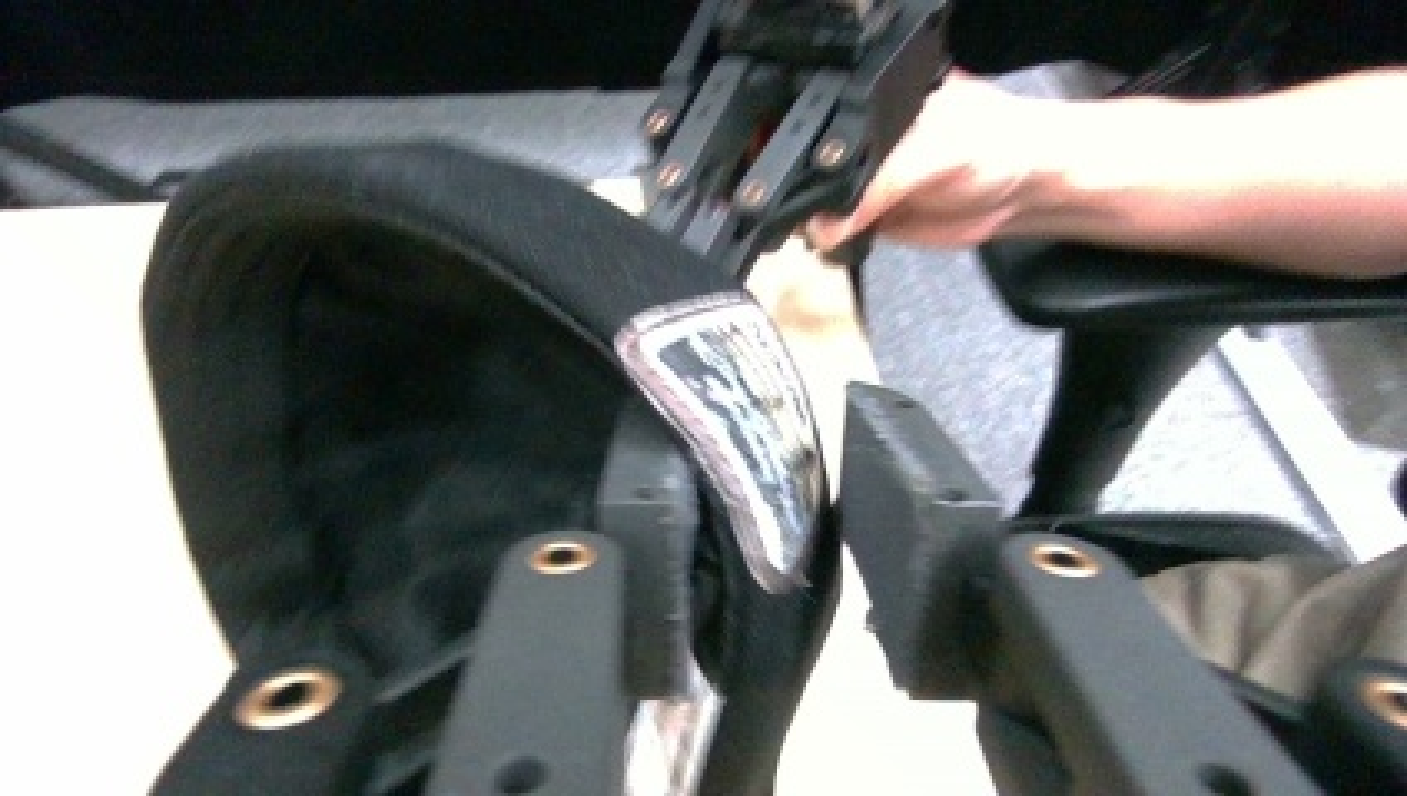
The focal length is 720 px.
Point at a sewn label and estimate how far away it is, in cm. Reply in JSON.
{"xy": [731, 416], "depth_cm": 8.8}
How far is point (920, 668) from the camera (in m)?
0.081
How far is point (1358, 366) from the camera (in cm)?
129.4
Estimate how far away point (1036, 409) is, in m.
1.150
